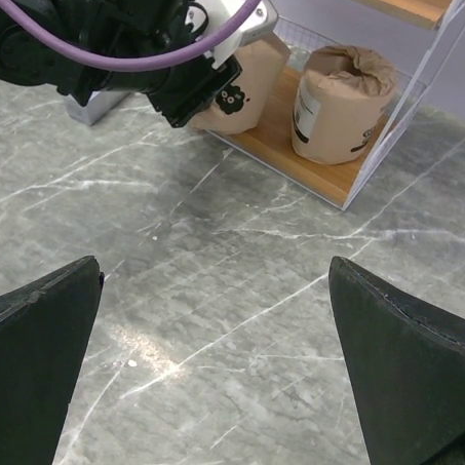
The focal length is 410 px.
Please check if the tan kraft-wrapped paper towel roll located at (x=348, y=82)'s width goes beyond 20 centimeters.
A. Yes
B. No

B

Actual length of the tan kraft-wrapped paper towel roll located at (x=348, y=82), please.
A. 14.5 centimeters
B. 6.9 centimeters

A

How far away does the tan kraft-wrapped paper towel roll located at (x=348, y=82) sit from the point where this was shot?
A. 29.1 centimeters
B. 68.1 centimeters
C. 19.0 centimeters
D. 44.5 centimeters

D

